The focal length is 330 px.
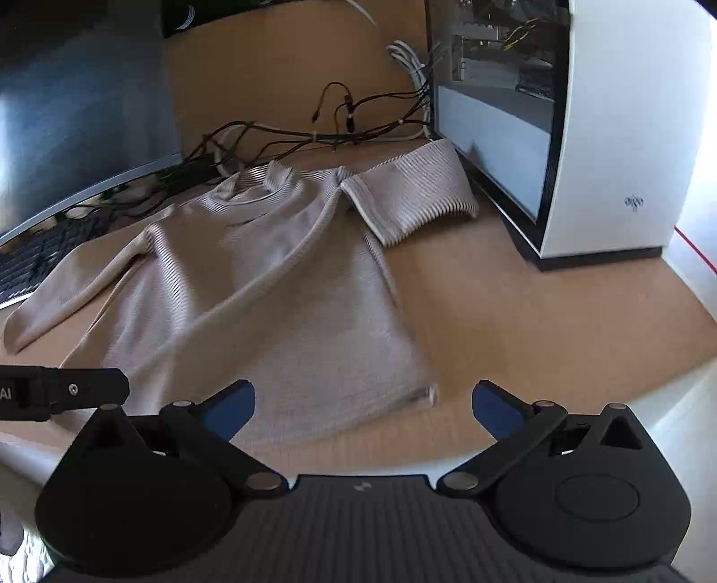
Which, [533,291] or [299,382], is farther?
[533,291]

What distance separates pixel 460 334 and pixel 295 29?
0.544 meters

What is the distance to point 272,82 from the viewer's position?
477 mm

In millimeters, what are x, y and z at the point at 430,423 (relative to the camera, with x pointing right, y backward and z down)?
(40, -191, 73)

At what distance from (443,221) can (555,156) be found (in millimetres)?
156

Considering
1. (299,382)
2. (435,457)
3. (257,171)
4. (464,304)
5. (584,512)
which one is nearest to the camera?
(584,512)

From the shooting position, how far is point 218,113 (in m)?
0.498

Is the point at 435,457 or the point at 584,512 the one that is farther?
the point at 435,457

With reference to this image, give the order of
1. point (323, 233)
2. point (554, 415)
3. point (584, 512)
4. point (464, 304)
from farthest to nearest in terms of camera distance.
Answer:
point (323, 233) → point (464, 304) → point (554, 415) → point (584, 512)

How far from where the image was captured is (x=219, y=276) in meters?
0.302

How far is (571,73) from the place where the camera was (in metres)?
0.158

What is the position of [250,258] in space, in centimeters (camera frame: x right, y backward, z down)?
(-11.2, -32.2, -4.3)

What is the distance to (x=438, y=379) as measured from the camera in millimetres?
213

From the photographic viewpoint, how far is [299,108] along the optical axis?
51.3cm

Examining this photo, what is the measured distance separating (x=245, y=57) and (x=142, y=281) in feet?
1.367

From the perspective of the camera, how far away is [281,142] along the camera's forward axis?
0.545m

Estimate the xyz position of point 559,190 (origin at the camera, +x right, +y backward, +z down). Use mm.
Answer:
(153, -221, -86)

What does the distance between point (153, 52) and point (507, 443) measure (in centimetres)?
48.9

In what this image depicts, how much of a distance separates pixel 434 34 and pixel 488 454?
547 mm

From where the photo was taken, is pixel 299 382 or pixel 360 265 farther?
pixel 360 265

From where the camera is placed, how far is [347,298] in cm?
26.4

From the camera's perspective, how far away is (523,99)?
22.9 centimetres

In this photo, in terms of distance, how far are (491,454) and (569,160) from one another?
0.770ft
